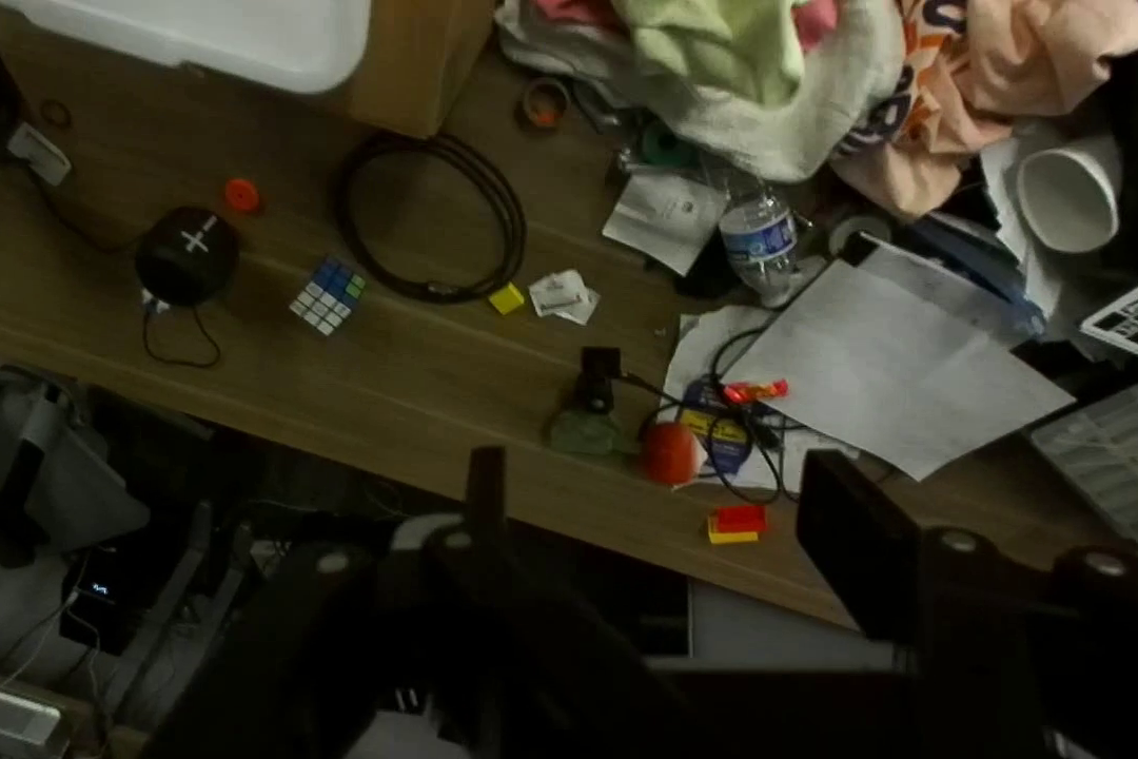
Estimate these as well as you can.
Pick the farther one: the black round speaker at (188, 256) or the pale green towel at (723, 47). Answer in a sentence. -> Of the black round speaker at (188, 256) and the pale green towel at (723, 47), the one farther from the camera is the black round speaker.
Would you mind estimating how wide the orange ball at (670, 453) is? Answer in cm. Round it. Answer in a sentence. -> The orange ball at (670, 453) measures 8cm across.
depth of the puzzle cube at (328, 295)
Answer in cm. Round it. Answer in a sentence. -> Measured from the camera, the puzzle cube at (328, 295) is 89cm away.
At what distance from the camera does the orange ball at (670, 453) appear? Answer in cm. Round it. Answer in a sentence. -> Along the camera's viewing axis, the orange ball at (670, 453) is 97cm out.
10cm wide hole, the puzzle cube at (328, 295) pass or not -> yes
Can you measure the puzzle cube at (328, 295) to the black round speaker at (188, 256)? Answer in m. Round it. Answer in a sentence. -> The black round speaker at (188, 256) lies at a distance from the puzzle cube at (328, 295) of about 0.15m.
